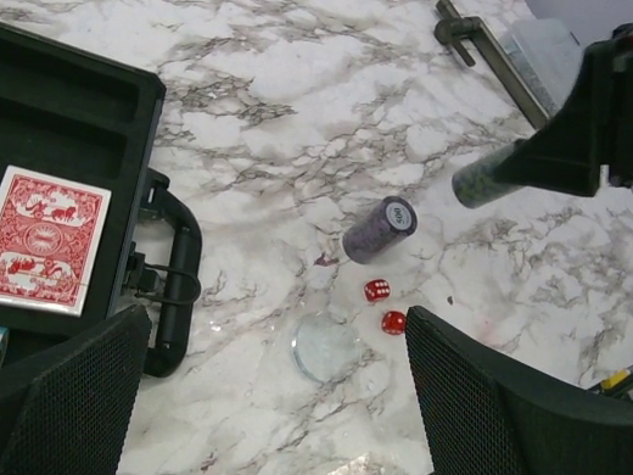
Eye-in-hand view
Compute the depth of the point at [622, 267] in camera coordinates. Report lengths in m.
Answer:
It's 0.669 meters away.
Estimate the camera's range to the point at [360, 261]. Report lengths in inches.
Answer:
Its depth is about 18.4 inches.
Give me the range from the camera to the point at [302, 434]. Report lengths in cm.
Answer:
Its depth is about 37.7 centimeters.
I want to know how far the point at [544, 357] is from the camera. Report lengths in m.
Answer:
0.532 meters from the camera.
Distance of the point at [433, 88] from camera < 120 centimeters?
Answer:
yes
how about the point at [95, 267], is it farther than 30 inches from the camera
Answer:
no
